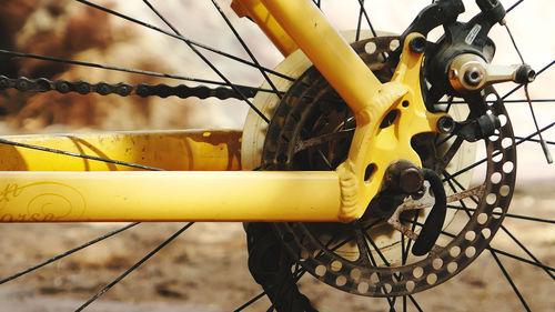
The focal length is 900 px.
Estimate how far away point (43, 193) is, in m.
0.506
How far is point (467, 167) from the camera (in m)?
0.613
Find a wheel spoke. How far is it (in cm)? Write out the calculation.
Pixel: (134, 267)
Opposite edges: (76, 311), (193, 222)
Apparent size = sqrt((193 - 76)^2 + (311 - 222)^2) = 147 px
Actual size ≈ 9.6 cm
Depth = focal length * actual size / apparent size = 900 * 9.6 / 147 = 58.8 cm
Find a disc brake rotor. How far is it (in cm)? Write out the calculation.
Pixel: (371, 239)
Opposite edges: (275, 112), (473, 259)
Apparent size = sqrt((473 - 275)^2 + (259 - 112)^2) = 247 px
Actual size ≈ 15.4 cm
Depth = focal length * actual size / apparent size = 900 * 15.4 / 247 = 56.1 cm
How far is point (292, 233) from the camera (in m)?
0.556
